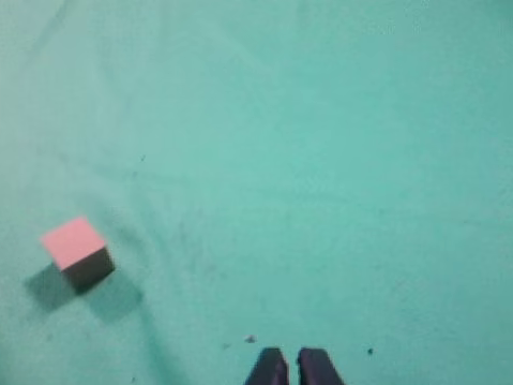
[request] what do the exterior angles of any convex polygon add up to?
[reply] 360 degrees
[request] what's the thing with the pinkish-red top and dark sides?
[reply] it's a small cube-shaped block.
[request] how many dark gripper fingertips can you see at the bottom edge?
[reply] there are two dark fingertips.
[request] What is the lateral distance, with direction, from the gripper tips to the cube block at x=75, y=251 in cm?
[reply] left 12.6 centimetres
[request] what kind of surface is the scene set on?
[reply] a teal green surface with dark specks
